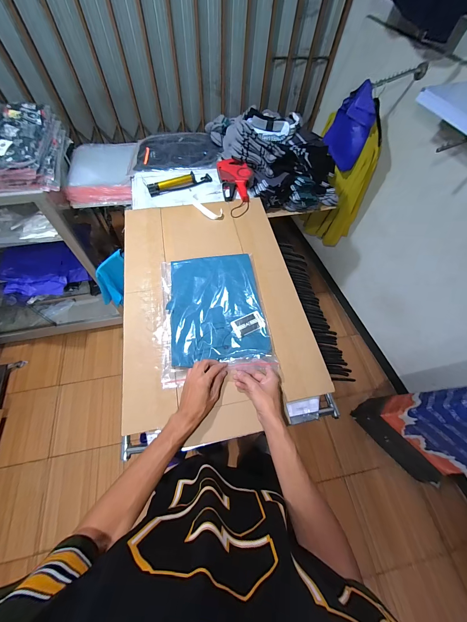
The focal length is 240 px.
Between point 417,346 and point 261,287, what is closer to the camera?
point 261,287

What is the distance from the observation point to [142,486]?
16.72 inches

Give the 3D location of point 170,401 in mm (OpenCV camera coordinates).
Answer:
(-149, 215, 563)

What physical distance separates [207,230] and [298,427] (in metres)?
1.24

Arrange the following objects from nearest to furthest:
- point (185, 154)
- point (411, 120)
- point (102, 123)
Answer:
1. point (185, 154)
2. point (411, 120)
3. point (102, 123)

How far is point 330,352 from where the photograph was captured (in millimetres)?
949

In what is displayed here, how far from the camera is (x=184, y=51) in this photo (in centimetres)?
150.4

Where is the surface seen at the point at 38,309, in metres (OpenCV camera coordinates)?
(-1.256, -0.009, 1.530)

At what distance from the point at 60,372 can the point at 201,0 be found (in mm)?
2323

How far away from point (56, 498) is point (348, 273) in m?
2.23

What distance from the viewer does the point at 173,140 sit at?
1.06 m

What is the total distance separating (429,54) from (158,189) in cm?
142.8

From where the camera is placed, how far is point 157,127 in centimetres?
172.5

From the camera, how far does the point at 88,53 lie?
4.624 ft

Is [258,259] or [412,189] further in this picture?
[412,189]

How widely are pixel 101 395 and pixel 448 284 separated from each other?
2.17 metres

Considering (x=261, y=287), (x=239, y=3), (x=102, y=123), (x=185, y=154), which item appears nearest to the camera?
(x=261, y=287)

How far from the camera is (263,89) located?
163.8 cm

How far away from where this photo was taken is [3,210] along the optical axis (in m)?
0.93

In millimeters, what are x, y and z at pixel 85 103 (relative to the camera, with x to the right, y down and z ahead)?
(-997, -1401, 1601)

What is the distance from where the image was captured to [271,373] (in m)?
0.55

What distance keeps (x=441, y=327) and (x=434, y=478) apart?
0.82 metres
